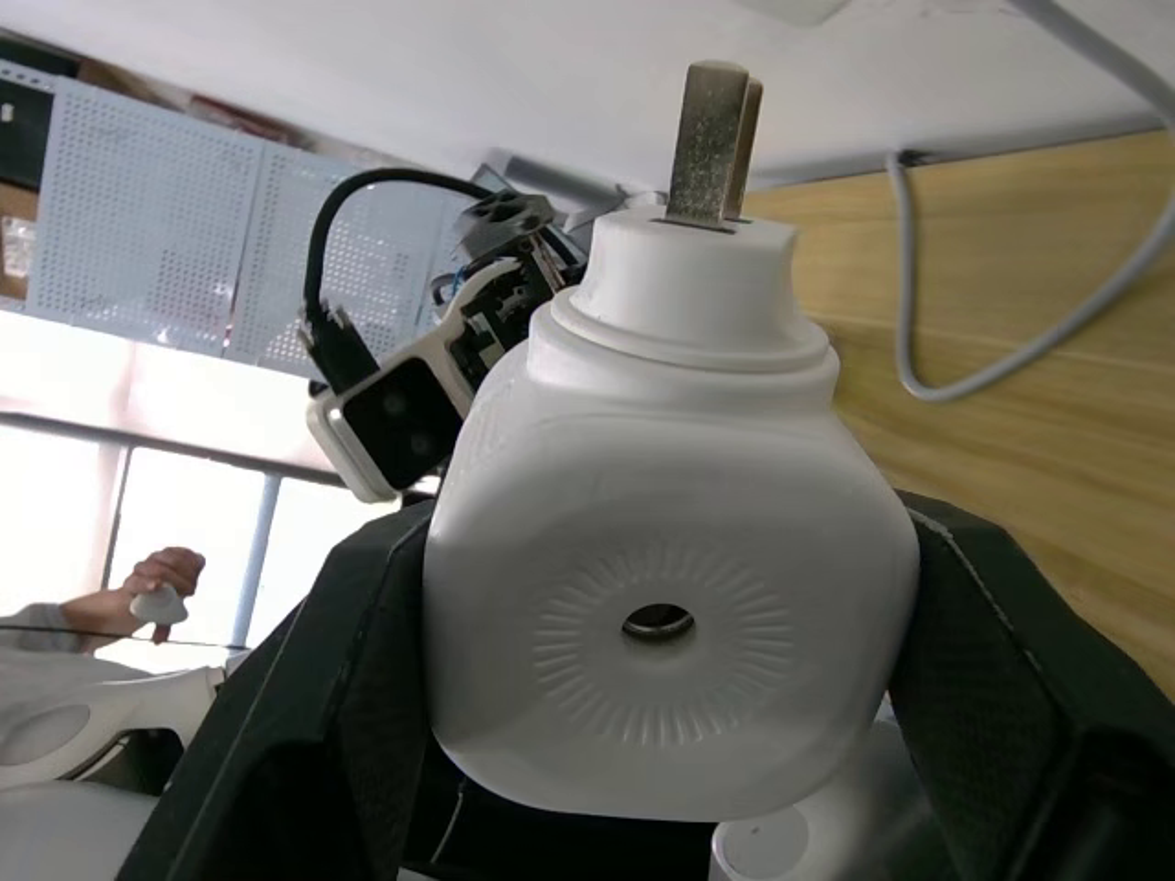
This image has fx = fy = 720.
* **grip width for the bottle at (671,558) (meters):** 0.052
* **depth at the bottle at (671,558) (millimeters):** 77
